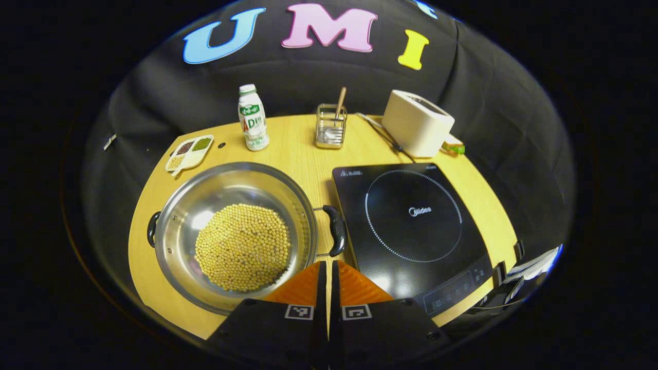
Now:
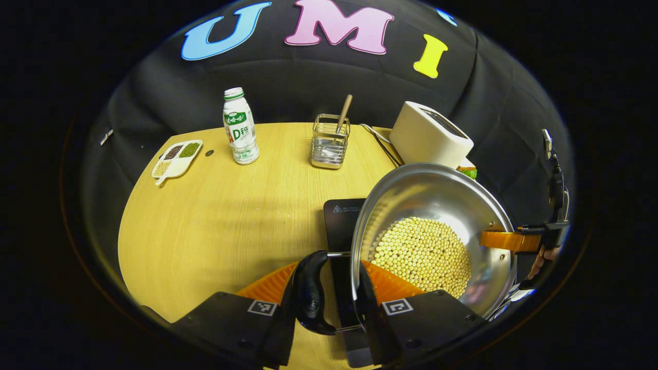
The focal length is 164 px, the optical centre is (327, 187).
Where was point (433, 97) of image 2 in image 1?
[419, 86]
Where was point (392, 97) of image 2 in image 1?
[382, 89]
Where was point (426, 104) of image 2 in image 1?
[412, 91]
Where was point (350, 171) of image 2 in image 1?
[350, 150]
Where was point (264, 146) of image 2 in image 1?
[273, 135]
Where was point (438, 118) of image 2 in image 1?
[423, 102]
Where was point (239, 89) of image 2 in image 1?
[252, 85]
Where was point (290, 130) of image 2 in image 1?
[294, 120]
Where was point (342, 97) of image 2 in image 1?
[337, 90]
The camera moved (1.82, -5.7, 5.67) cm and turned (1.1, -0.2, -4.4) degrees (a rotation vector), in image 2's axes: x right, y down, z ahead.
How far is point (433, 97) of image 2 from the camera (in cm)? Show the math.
Same point in image 1: (419, 86)
Lens distortion: too large to triangulate
Estimated depth ≈ 55.7 cm
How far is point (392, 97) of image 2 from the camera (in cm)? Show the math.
Same point in image 1: (382, 89)
Lens distortion: too large to triangulate
Estimated depth ≈ 55.6 cm
